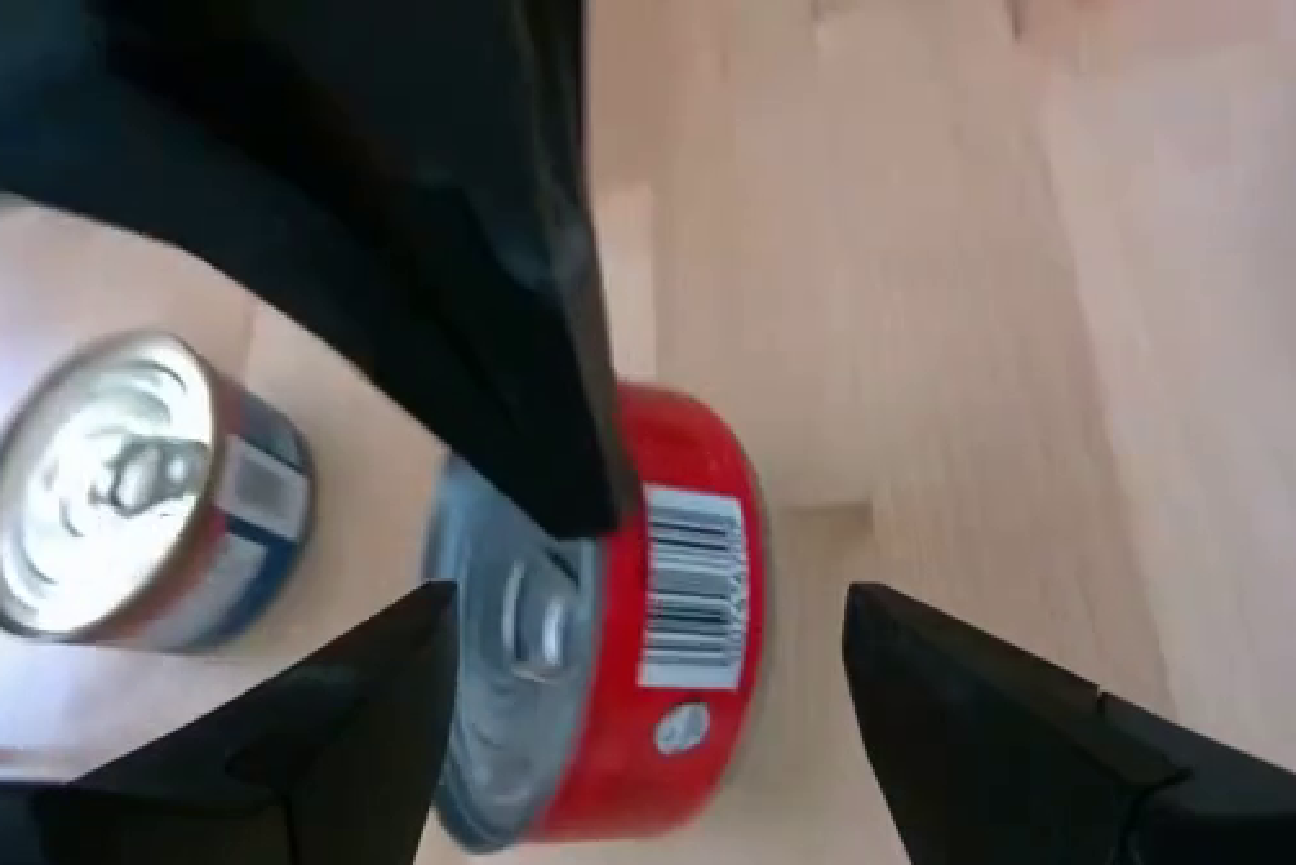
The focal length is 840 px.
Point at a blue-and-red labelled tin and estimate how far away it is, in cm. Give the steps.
Position in the image: (143, 499)
Edge pixels: (128, 647), (158, 333)
Size in the image = √((158 − 128)² + (647 − 333)²) = 315 px
Actual size ≈ 8.5 cm
Depth = focal length × actual size / size in the image = 840 × 8.5 / 315 = 22.7 cm
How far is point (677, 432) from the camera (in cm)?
13.0
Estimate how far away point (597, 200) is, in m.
0.240
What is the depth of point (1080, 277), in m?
0.179
